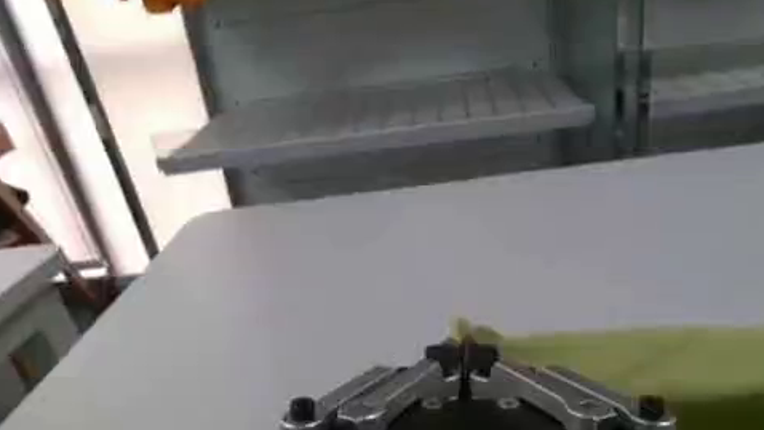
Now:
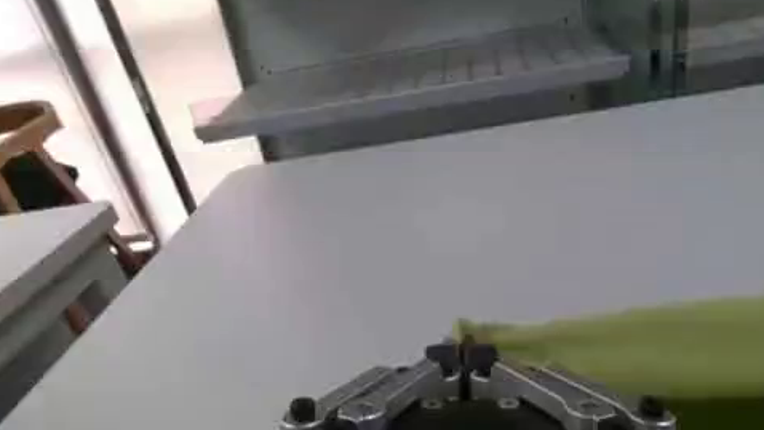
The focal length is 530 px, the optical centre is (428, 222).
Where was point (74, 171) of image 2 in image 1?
[24, 195]
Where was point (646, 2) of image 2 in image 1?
[612, 51]
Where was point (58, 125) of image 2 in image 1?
[9, 146]
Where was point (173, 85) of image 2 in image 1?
[134, 114]
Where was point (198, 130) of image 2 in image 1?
[161, 162]
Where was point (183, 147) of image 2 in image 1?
[142, 178]
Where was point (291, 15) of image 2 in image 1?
[262, 47]
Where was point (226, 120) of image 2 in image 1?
[190, 153]
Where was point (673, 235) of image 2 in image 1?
[644, 310]
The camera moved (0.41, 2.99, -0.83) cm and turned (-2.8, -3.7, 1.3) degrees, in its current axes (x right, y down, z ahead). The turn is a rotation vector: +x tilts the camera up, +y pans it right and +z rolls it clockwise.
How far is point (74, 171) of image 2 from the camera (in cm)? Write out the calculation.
Same point in image 1: (24, 195)
Lens distortion: small
Corrected for the turn = (24, 195) rotated by (2.8, 3.7, -1.3) degrees = (74, 179)
Parallax in y = 179 - 171 = 8 px, too small to triangulate
Depth ≈ 176.7 cm
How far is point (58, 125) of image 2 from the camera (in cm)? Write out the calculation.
Same point in image 1: (9, 146)
Lens distortion: small
Corrected for the turn = (9, 146) rotated by (2.8, 3.7, -1.3) degrees = (57, 132)
Parallax in y = 132 - 125 = 7 px, too small to triangulate
Depth ≈ 162.3 cm
